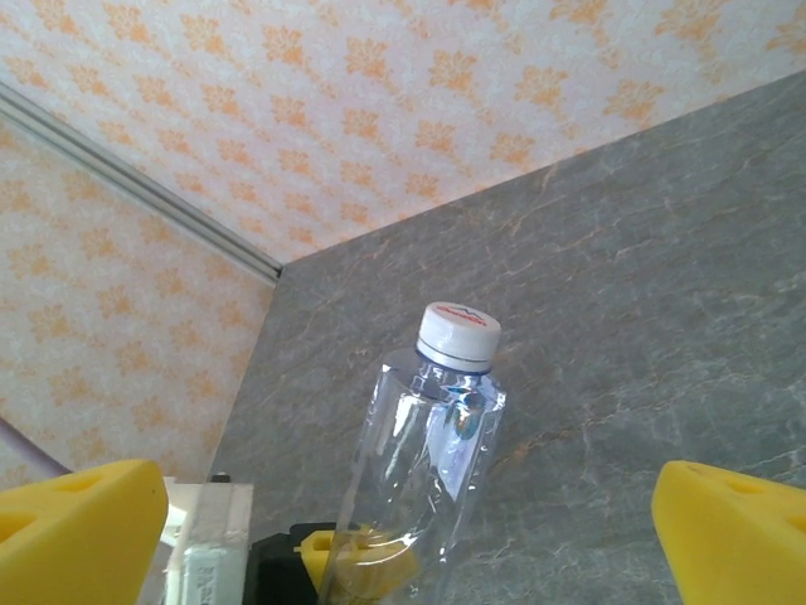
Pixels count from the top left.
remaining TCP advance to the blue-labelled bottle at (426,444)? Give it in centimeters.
9.6 centimeters.

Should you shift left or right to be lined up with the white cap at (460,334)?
Right.

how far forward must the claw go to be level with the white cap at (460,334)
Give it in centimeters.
9.7 centimeters.

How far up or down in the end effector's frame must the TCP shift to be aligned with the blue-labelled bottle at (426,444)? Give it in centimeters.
Down 7.8 centimeters.

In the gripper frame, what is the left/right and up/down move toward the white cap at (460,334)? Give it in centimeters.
Right 2.0 centimeters, then down 2.4 centimeters.

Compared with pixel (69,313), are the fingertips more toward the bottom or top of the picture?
Bottom.

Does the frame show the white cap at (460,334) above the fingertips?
Yes.

